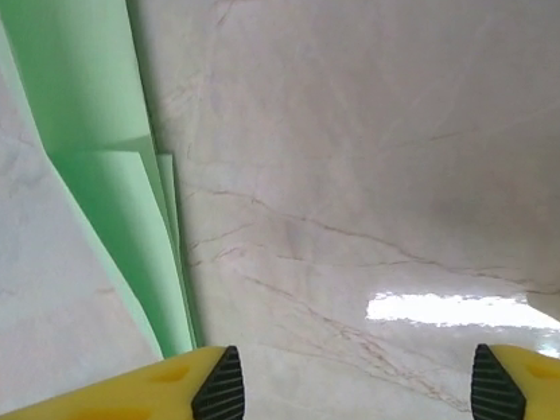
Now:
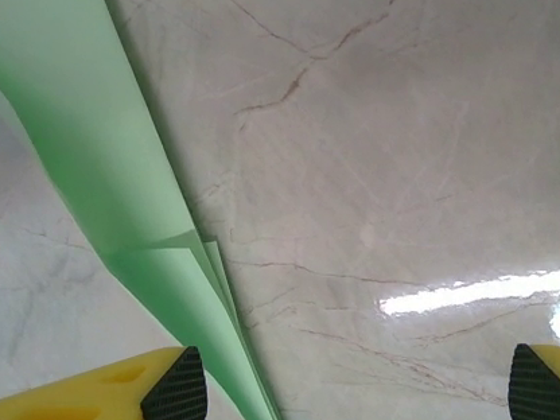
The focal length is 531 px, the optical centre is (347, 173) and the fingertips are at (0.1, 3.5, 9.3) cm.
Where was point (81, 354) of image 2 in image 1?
[18, 266]
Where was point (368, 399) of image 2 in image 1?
[307, 372]
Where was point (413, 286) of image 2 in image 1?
[383, 244]
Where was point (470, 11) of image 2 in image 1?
out of view
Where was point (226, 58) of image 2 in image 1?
out of view
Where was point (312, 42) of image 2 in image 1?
out of view
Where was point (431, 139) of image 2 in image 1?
[438, 58]
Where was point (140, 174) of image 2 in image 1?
[103, 65]
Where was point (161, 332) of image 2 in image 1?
[101, 254]
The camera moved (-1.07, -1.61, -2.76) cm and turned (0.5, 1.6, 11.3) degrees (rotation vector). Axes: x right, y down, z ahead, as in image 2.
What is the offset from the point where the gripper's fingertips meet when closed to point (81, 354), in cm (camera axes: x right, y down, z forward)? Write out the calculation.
In image 1: (18, 266)
Lens distortion: small
Without the rotation = (18, 266) rotated by (-0.5, -1.6, -11.3) degrees = (22, 338)
Shift in x = 22 - 81 = -59 px
Pixels from centre = 22 - 347 = -325 px
Depth = (focal length * move right - pixels from centre * move ahead) / shift = (531 * (-1.07) - (-325) * (-2.76)) / (-59) = (-568.17 - 897) / (-59) = -1465.17 / (-59) = 24.8 cm
Right of the camera: about -12.6 cm
Down from the camera: about 8.6 cm
Offset = (right, down, depth) - fingertips = (-12.6, 8.6, 24.8) - (0.1, 3.5, 9.3) = (-12.7, 5.1, 15.5) cm
Between the fingers? no
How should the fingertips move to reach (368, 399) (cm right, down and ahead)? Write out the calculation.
In image 1: (307, 372)
Lens distortion: small
Without the rotation = (307, 372) rotated by (-0.5, -1.6, -11.3) degrees = (332, 383)
Shift in x = 332 - 368 = -36 px
Pixels from centre = 332 - 347 = -15 px
Depth = (focal length * move right - pixels from centre * move ahead) / shift = (531 * (-1.07) - (-15) * (-2.76)) / (-36) = (-568.17 - 41.4) / (-36) = -609.57 / (-36) = 16.9 cm
Right of the camera = (x - centre x) * depth / focal length = (368 - 347) * 16.9 / 531 = 0.7 cm
Down from the camera = (y - centre y) * depth / focal length = (399 - 173) * 16.9 / 531 = 7.2 cm
Offset = (right, down, depth) - fingertips = (0.7, 7.2, 16.9) - (0.1, 3.5, 9.3) = (0.6, 3.7, 7.6) cm
Between the fingers? no
